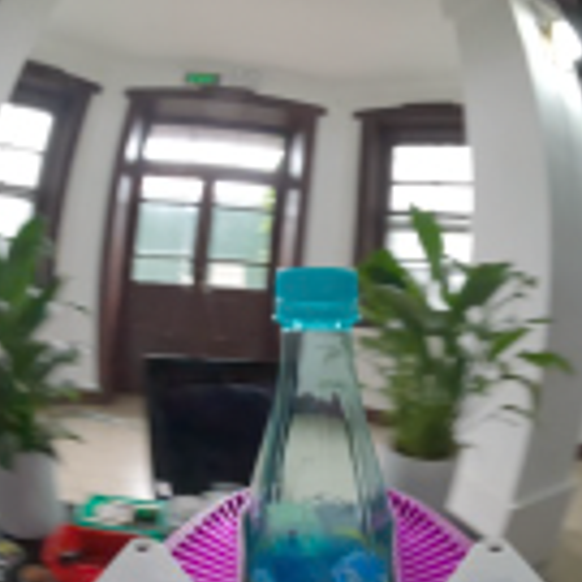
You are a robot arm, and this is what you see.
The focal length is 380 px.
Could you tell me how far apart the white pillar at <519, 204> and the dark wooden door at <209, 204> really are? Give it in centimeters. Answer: Somewhere around 301.6 cm.
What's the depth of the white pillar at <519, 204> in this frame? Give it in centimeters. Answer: 110.9 cm from the camera.
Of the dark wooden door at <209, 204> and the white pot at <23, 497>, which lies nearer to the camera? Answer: The white pot, I think.
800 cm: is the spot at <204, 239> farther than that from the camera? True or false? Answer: false
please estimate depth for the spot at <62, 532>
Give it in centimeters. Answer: Looks like 36.8 cm.
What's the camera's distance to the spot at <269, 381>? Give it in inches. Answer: It's 43.0 in away.
